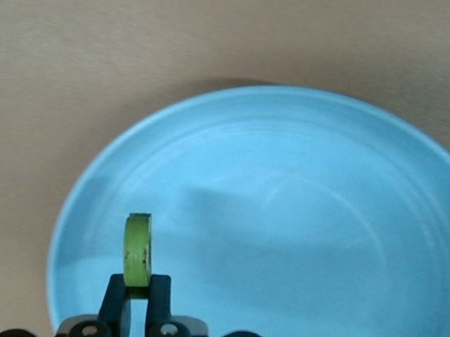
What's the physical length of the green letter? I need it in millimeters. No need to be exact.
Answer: 29
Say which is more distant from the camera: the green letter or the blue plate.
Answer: blue plate
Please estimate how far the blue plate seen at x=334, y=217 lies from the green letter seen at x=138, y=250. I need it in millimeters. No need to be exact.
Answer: 97
